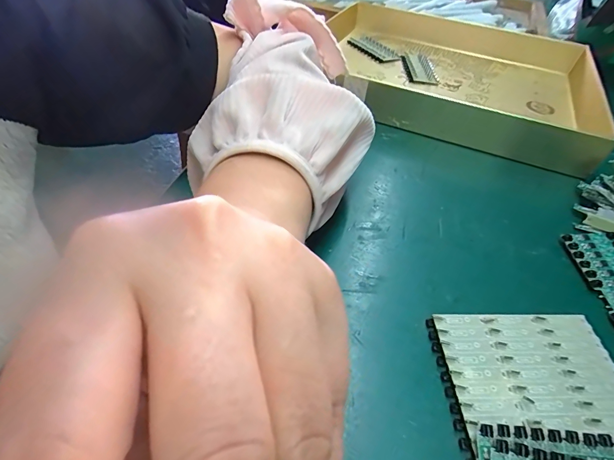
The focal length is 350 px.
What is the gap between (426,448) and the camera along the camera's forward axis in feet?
0.55

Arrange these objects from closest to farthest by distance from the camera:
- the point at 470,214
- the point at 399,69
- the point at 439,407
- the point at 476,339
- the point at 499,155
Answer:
the point at 439,407, the point at 476,339, the point at 470,214, the point at 499,155, the point at 399,69

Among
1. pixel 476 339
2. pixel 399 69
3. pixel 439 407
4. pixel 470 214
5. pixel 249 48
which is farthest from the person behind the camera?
pixel 399 69

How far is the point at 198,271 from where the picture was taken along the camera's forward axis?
74 millimetres

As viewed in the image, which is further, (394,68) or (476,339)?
(394,68)

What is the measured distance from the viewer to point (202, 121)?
22.2cm

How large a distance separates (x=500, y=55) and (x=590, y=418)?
1.619 ft

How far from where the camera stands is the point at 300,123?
19.7 centimetres

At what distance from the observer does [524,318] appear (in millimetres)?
215

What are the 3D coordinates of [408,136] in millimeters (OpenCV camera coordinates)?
(104, -97, 361)

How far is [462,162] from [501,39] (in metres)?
0.30

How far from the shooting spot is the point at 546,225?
0.28 meters

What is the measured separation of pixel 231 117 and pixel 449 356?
17.9 centimetres

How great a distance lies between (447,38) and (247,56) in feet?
1.32

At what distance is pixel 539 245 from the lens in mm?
267

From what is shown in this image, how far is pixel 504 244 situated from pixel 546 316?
2.56 inches

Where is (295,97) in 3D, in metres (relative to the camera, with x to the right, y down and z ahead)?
(-0.006, -0.075, 0.199)

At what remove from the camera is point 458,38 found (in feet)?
1.65

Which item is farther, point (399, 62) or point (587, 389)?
point (399, 62)

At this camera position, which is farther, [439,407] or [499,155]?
[499,155]

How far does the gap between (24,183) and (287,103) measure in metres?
0.17

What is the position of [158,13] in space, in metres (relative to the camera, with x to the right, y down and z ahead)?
(-0.093, -0.135, 0.219)

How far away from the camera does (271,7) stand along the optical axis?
25.1 cm
